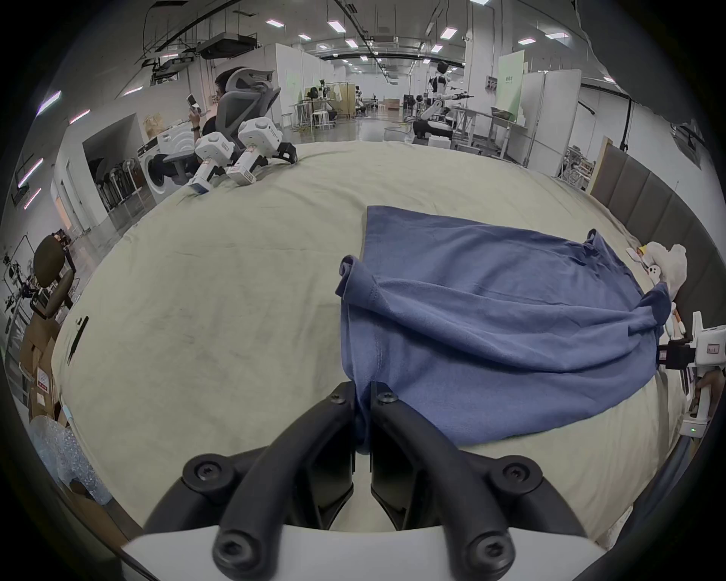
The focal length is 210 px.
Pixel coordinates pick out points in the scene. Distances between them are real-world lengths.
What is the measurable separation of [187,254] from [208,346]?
21.5 cm

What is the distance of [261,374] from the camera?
16.6cm

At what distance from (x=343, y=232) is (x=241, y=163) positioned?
1.410ft

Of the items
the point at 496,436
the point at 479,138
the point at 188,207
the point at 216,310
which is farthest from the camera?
the point at 479,138

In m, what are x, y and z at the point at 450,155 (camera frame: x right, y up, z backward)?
(0.328, 0.514, -0.662)

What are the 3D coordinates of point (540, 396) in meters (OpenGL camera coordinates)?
(0.153, -0.091, -0.128)

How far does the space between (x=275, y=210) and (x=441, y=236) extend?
0.292 meters

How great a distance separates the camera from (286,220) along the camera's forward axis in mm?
331

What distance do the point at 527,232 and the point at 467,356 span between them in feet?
0.938

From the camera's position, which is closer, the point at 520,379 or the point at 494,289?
the point at 520,379

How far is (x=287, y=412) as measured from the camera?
0.146 m

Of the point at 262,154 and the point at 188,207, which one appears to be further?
the point at 262,154

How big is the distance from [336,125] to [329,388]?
19.263 feet

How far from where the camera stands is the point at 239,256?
0.272 meters

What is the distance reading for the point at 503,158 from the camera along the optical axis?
2.655 metres

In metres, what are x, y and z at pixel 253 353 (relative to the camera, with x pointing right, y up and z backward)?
(-0.103, -0.059, -0.178)

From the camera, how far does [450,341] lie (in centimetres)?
15.8

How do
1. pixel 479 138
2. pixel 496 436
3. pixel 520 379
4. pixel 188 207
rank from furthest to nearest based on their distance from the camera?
pixel 479 138
pixel 188 207
pixel 520 379
pixel 496 436

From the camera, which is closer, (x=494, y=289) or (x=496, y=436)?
(x=496, y=436)

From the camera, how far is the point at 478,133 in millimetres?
3655

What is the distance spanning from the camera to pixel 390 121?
14.242ft

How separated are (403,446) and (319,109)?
20.381 feet

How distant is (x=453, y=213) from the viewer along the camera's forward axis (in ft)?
1.145
